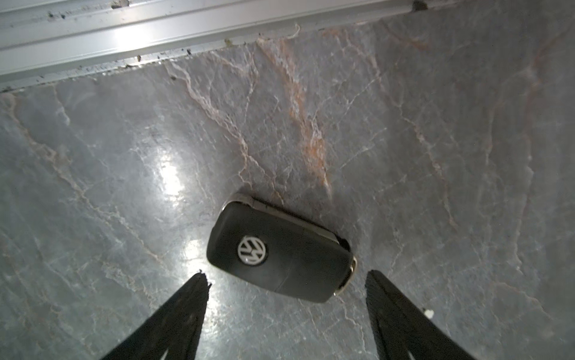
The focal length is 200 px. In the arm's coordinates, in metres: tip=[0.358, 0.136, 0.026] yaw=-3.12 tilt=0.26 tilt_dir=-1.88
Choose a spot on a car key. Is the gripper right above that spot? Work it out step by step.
Car key: pixel (280, 252)
Going straight down, the gripper lands at: (287, 286)
Offset right in the picture ≈ -0.004 m
Offset up in the picture ≈ 0.019 m
Picture right, in the arm's axes = (cos(yaw), sin(yaw)) = (cos(-3.12), sin(-3.12)) = (-1.000, -0.022)
Picture up, in the arm's axes = (-sin(yaw), cos(yaw)) = (0.022, -1.000)
Move = offset right × picture right + offset up × picture up = -0.004 × (-1.000, -0.022) + 0.019 × (0.022, -1.000) = (0.004, -0.019) m
Goal = tip + move = (0.358, 0.136) + (0.004, -0.019) = (0.362, 0.117) m
Distance to move = √(0.004² + (-0.019)²) = 0.019 m
Lined up (within 0.02 m)? 0.019 < 0.02, so yes
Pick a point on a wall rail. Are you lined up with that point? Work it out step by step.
Wall rail: pixel (124, 34)
Going straight down, the gripper lands at: (287, 286)
Offset right in the picture ≈ -0.068 m
Offset up in the picture ≈ 0.105 m
Picture right, in the arm's axes = (cos(yaw), sin(yaw)) = (cos(-3.12), sin(-3.12)) = (-1.000, -0.022)
Picture up, in the arm's axes = (-sin(yaw), cos(yaw)) = (0.022, -1.000)
Move = offset right × picture right + offset up × picture up = -0.068 × (-1.000, -0.022) + 0.105 × (0.022, -1.000) = (0.070, -0.104) m
Goal = tip + move = (0.358, 0.136) + (0.070, -0.104) = (0.428, 0.032) m
Distance to move = √(0.070² + (-0.104)²) = 0.125 m
Lined up (within 0.02 m)? 0.125 ≥ 0.02, so no
